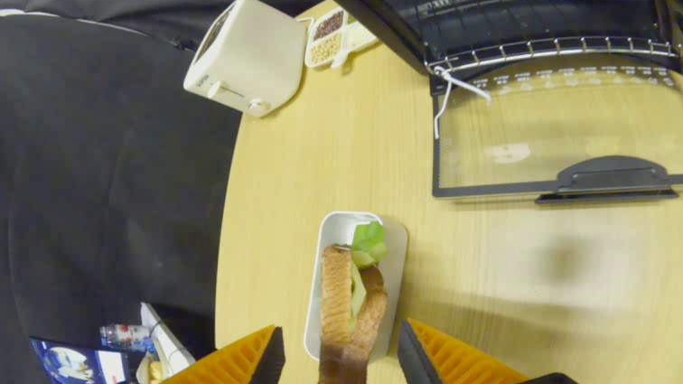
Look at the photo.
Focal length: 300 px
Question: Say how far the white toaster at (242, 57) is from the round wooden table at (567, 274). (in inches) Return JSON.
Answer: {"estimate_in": 17.1}

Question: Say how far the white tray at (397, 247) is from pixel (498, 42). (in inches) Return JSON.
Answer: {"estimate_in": 9.0}

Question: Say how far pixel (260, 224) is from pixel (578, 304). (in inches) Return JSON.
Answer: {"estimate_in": 15.8}

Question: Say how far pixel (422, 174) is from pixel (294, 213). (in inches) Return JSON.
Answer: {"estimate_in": 7.0}

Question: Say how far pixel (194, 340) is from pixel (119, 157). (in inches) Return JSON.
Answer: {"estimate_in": 33.9}

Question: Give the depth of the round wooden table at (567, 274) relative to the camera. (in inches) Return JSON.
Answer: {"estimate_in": 6.3}

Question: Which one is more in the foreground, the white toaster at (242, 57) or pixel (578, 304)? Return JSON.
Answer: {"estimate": "pixel (578, 304)"}

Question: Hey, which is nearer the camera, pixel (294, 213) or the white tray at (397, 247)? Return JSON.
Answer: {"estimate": "white tray at (397, 247)"}

